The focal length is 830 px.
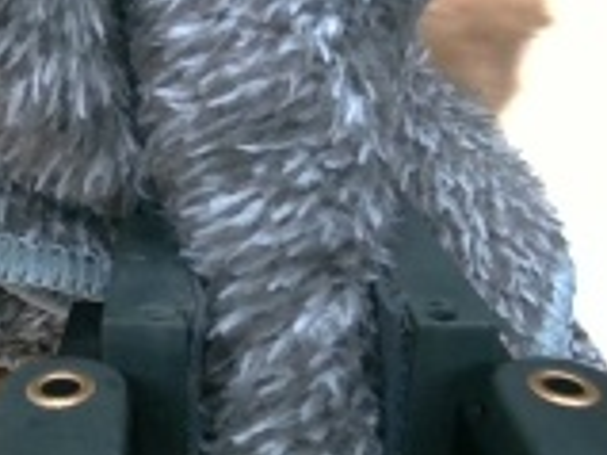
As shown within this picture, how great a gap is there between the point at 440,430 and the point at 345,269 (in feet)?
0.06

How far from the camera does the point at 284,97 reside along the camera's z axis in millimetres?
81

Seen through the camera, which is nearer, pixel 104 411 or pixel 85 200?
pixel 104 411

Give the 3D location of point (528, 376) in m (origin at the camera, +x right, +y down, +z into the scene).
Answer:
(0.019, 0.013, 0.076)

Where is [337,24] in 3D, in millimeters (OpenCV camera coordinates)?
(3, -20, 83)

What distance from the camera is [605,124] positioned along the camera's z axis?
310 mm

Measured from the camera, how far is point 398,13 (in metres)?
0.09

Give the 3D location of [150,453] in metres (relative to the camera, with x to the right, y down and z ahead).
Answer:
(-0.014, 0.021, 0.076)

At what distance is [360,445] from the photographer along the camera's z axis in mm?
81

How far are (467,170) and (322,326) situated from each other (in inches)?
1.27

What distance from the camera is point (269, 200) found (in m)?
0.08

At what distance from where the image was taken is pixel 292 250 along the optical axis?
0.08 m

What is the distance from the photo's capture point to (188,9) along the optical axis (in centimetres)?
8.1

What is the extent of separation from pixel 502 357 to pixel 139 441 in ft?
0.11

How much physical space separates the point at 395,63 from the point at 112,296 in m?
0.04

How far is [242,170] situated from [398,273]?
0.061 ft

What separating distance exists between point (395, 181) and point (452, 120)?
1.8 centimetres

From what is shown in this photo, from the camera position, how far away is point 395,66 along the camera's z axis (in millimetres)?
91

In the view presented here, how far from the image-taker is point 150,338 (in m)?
0.07
